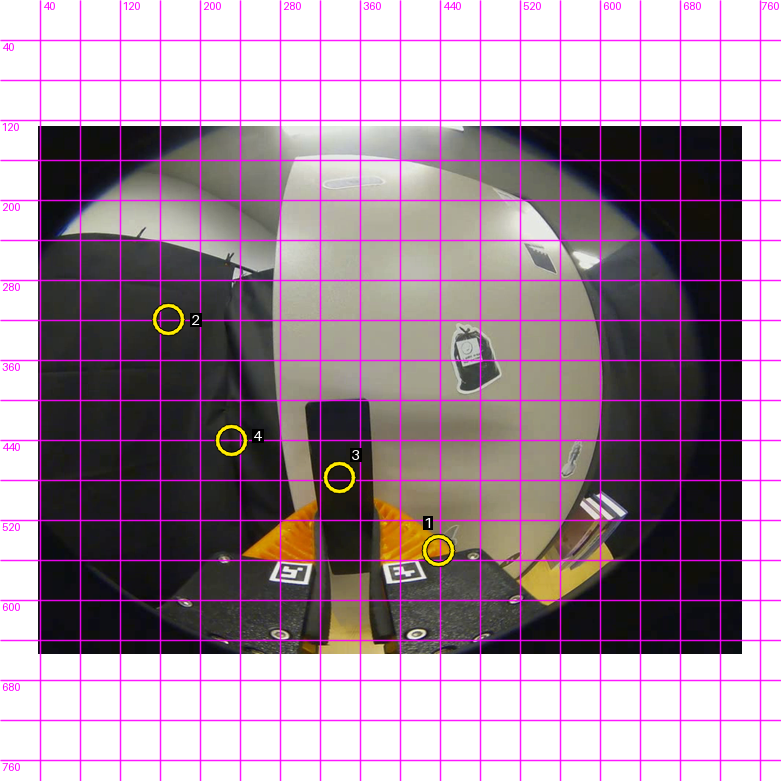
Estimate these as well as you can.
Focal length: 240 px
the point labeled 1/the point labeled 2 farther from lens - the point labeled 2
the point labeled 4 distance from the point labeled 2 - 67 cm
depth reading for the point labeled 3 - 11 cm
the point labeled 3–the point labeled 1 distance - 6 cm
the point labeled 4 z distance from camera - 84 cm
